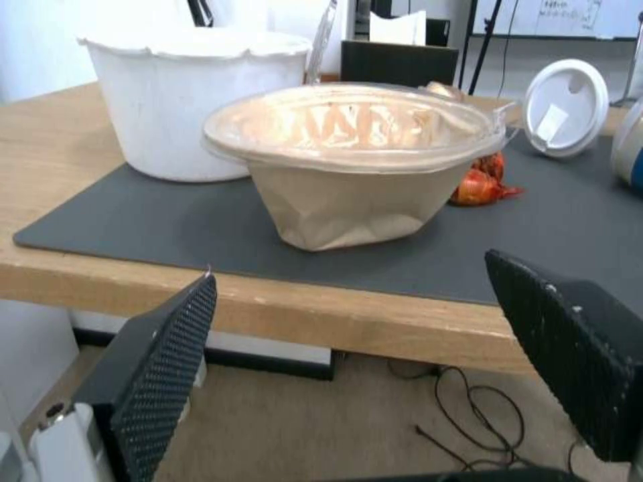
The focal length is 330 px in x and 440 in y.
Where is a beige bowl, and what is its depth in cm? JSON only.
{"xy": [355, 167], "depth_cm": 16.3}
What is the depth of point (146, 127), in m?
0.279
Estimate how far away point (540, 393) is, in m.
1.158
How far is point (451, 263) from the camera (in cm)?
22.7
